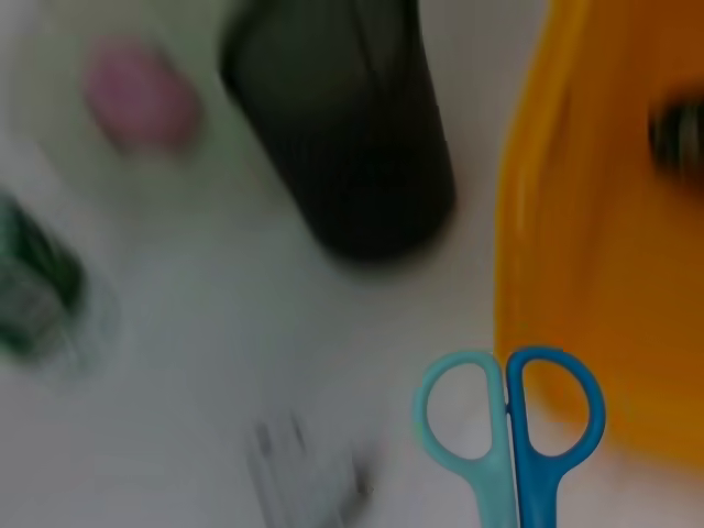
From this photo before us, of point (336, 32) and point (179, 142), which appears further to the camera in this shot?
point (179, 142)

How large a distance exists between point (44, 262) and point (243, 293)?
9.5 centimetres

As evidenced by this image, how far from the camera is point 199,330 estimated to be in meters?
0.348

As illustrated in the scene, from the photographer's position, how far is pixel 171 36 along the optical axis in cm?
44.9

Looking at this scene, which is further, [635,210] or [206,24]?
[206,24]

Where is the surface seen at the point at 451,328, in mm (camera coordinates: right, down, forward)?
(43, 29, 308)

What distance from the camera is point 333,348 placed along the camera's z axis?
1.053 feet

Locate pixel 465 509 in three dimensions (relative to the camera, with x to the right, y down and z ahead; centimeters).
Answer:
(4.3, 9.9, 27.1)

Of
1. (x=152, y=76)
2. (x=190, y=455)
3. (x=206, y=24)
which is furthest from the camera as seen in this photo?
(x=206, y=24)

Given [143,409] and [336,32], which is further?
[143,409]

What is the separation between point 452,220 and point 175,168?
0.575ft

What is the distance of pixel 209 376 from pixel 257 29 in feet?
0.547

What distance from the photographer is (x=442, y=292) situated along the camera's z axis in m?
0.318

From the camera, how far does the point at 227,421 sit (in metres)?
0.319

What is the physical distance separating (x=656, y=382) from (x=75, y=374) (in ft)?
0.933

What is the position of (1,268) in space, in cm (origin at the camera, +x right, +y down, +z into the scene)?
(-15.8, 0.2, 29.7)

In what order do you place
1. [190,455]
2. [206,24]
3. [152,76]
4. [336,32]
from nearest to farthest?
[336,32] < [190,455] < [152,76] < [206,24]

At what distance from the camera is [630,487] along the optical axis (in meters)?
0.258

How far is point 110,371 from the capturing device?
0.352m

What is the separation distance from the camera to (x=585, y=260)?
0.297 m

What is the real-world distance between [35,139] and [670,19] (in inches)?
15.33

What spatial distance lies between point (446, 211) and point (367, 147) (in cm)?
7.4

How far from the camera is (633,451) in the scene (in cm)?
26.4
